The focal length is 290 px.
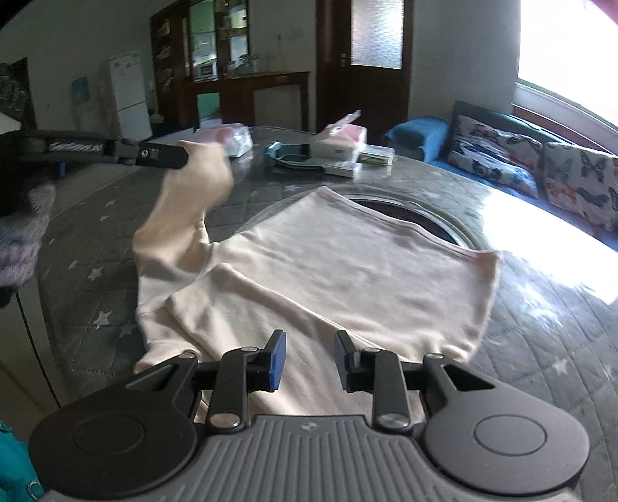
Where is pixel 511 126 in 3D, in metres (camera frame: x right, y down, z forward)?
(1.329, -0.930, 1.363)

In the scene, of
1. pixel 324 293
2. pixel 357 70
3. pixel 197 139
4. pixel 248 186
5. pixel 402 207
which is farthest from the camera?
pixel 357 70

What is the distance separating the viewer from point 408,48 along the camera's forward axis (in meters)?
1.606

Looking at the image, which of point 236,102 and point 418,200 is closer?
point 418,200

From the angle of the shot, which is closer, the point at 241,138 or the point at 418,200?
the point at 418,200

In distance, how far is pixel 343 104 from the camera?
7.706 ft

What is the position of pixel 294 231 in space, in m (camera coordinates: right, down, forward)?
(-0.019, -0.045, 0.356)

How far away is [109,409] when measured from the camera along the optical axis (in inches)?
1.98

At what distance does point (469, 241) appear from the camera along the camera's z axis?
347mm

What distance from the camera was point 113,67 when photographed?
7.856ft

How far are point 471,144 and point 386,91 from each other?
0.998m

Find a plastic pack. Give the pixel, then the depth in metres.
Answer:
(228, 139), 0.549 metres

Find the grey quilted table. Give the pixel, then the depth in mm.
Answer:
[541,328], 227 mm

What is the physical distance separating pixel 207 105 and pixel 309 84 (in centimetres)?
142.2

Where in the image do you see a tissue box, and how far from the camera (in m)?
(344, 139), 0.496 m

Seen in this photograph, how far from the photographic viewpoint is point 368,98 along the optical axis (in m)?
2.177

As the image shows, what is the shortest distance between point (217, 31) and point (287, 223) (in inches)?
140.71

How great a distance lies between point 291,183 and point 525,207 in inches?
18.01

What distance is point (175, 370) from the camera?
79 millimetres

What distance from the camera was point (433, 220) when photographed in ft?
1.261
